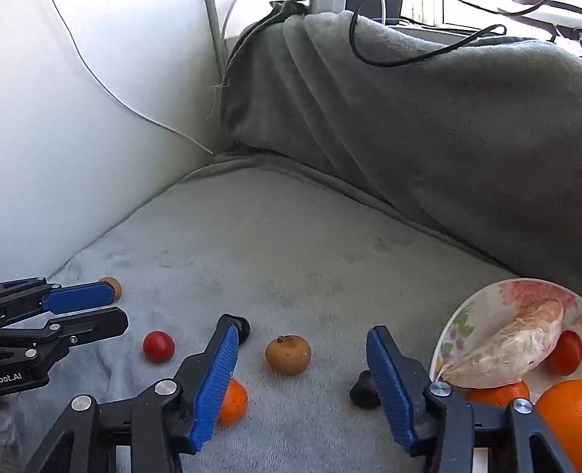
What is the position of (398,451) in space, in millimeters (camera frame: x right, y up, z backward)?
(63, -127, -133)

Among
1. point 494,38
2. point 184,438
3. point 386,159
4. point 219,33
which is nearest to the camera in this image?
point 184,438

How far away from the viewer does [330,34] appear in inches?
8.74

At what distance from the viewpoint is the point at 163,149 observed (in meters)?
0.387

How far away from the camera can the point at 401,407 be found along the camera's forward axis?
6.9 cm

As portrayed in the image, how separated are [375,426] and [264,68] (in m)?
0.371

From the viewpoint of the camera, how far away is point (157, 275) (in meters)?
0.274

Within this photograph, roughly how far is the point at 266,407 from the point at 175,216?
258 mm

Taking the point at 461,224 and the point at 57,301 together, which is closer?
the point at 57,301

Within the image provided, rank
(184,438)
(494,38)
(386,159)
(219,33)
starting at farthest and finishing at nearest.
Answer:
1. (219,33)
2. (386,159)
3. (494,38)
4. (184,438)

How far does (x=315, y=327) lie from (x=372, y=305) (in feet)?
0.154

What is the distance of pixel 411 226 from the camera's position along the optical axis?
28.4cm

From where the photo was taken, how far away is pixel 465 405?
0.060 m

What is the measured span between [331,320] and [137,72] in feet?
1.227

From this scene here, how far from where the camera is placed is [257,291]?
24.5cm

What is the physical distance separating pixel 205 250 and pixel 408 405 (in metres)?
0.258

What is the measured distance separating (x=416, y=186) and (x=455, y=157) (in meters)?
0.062

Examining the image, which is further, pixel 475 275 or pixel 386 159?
pixel 386 159

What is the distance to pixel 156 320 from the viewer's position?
0.232m

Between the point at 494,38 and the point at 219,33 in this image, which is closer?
the point at 494,38

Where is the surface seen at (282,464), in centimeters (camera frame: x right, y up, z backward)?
(-0.6, -13.4, -13.8)

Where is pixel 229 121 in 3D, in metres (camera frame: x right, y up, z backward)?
(-0.083, 0.155, -0.374)

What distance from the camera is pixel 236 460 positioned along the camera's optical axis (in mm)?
140
